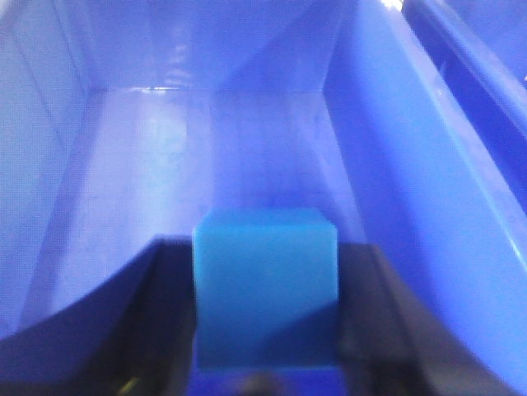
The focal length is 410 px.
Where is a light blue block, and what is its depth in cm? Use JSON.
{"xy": [266, 272], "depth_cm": 9.3}
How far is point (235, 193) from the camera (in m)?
0.443
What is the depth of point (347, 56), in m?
0.470
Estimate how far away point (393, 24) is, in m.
0.366
